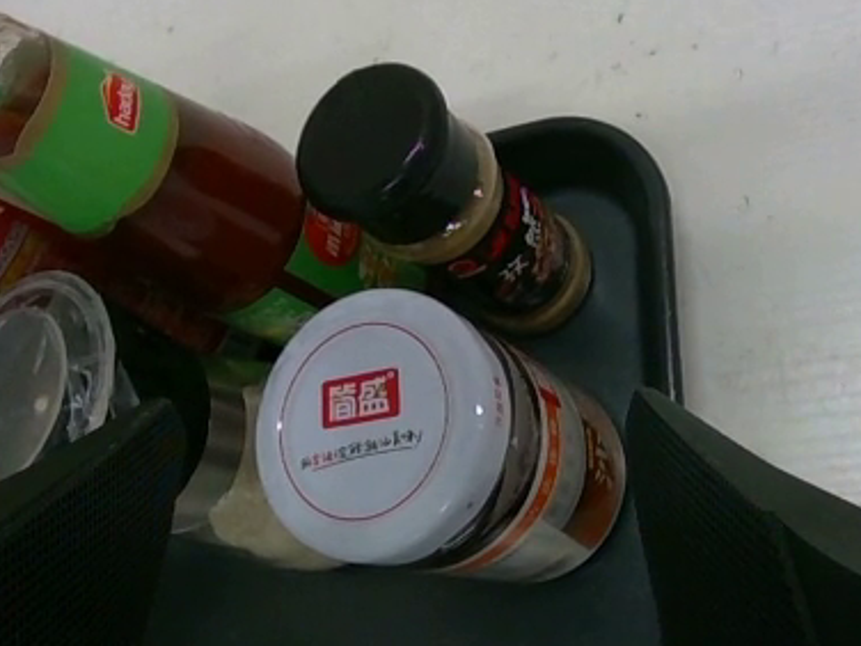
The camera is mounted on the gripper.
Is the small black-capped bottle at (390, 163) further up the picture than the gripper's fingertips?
yes
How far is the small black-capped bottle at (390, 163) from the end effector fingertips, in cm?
7.6 cm
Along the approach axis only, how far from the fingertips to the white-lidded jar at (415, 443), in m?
0.018 m
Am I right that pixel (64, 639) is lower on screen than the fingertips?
yes
